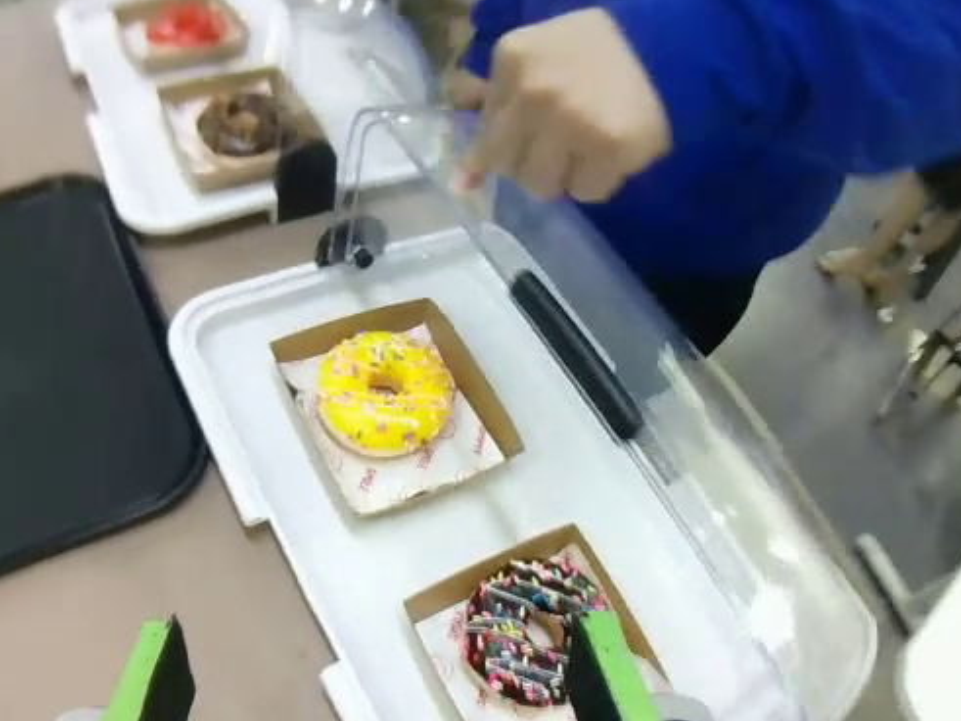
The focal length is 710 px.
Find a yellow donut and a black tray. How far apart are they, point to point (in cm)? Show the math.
Yellow donut: at (386, 383), depth ~ 48.6 cm
Black tray: at (20, 426), depth ~ 43.6 cm
Difference across the image ~ 25.6 cm
Depth difference = 48.6 - 43.6 = 5.0 cm
Straight-line distance = sqrt(difference across the image**2 + depth difference**2) = sqrt(25.6**2 + 5.0**2) = 26.1 cm
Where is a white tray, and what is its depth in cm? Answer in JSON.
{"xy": [359, 567], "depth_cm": 43.5}
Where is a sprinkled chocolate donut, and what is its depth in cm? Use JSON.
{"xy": [529, 592], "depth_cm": 40.8}
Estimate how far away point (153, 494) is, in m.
0.434
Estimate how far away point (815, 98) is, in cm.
28.3
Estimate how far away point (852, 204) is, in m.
2.713
